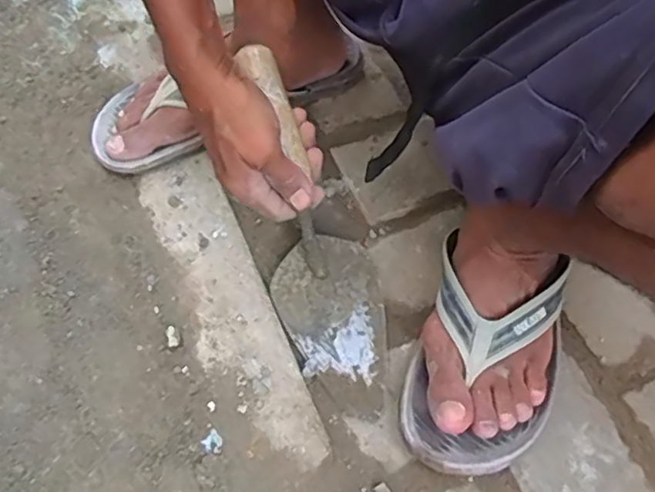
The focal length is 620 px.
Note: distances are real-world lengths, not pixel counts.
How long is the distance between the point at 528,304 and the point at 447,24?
21.3 cm

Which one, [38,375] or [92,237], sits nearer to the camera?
[38,375]

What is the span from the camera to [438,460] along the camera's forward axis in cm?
44.0

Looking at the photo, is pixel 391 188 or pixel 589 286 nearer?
pixel 589 286

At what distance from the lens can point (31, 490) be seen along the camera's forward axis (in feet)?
1.434

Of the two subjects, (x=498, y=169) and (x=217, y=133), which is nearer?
(x=498, y=169)

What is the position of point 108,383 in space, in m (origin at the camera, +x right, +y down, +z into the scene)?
(-0.172, 0.108, 0.486)

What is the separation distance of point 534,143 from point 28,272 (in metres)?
0.442

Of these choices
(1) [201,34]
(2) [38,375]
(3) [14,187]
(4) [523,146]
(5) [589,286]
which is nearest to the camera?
(4) [523,146]

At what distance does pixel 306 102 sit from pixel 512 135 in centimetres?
37.4

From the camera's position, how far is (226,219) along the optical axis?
22.24 inches

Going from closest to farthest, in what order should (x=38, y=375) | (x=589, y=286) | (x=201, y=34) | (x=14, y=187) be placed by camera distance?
(x=201, y=34) → (x=38, y=375) → (x=589, y=286) → (x=14, y=187)

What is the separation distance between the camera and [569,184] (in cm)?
28.1

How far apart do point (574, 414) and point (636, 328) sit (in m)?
0.104

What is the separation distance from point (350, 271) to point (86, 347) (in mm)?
224

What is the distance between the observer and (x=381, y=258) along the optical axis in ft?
1.838

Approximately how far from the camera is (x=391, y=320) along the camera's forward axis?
0.526 m

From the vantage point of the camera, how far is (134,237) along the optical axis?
0.563m

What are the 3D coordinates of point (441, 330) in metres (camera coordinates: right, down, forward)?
(0.086, 0.064, 0.466)

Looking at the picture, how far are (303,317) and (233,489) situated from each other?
144 mm

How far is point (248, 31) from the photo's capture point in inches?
21.89

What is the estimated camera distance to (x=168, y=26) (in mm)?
426

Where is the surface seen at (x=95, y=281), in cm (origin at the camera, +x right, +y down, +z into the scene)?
(-20.0, 3.1, 53.5)
